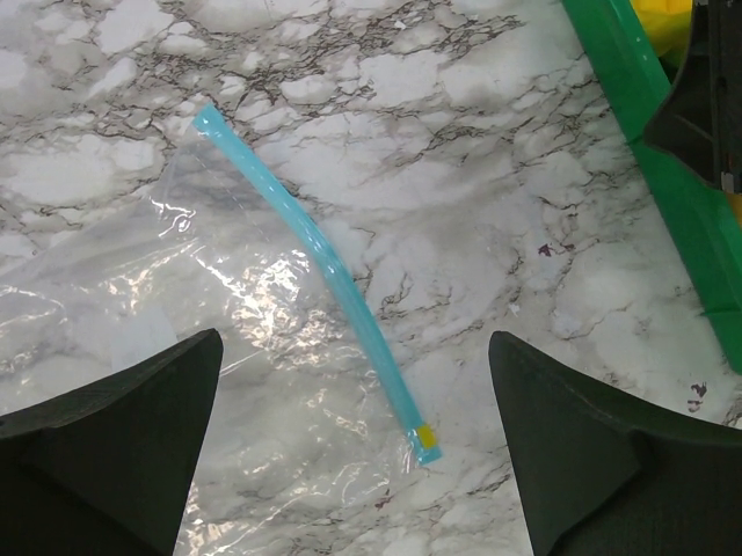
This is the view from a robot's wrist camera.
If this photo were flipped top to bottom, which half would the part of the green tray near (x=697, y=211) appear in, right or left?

right

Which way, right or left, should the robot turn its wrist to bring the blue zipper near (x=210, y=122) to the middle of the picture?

left

